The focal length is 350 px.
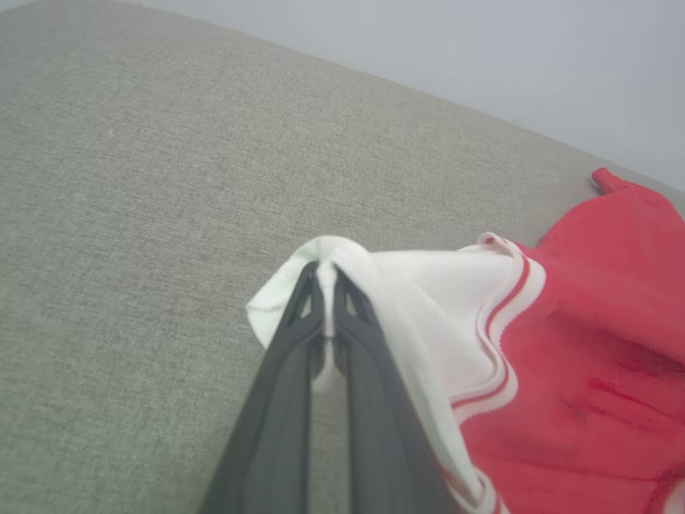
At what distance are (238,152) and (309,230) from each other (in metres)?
0.08

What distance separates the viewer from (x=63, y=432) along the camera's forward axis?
12.4 cm

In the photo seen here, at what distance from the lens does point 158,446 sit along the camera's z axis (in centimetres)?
13.0

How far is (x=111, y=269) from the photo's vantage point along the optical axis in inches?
6.34

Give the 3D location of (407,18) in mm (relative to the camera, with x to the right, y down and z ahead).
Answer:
(97, -354, 502)

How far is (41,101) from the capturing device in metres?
0.22

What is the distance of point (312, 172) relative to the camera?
0.783 feet

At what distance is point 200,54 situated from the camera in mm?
313

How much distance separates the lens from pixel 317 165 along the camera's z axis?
0.24 meters

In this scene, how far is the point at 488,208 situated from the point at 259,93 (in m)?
0.21

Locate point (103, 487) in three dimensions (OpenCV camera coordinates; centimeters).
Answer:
(-8.3, 8.0, 12.0)

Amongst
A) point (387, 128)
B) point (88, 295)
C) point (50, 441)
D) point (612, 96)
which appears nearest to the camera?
point (50, 441)

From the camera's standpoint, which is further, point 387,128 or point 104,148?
point 387,128

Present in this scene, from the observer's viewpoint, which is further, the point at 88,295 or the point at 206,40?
the point at 206,40

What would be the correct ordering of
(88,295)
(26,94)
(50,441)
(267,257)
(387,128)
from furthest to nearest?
(387,128) > (26,94) > (267,257) > (88,295) > (50,441)

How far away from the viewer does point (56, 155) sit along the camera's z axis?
193 mm

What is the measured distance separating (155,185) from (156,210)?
1.9 cm

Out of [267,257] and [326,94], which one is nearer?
[267,257]

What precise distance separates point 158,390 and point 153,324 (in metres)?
0.03

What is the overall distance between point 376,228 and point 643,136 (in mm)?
666

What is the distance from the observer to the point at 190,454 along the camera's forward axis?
13.2 cm

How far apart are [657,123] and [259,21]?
0.69 metres

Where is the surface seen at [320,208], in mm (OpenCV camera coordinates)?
(-14, -31, 220)
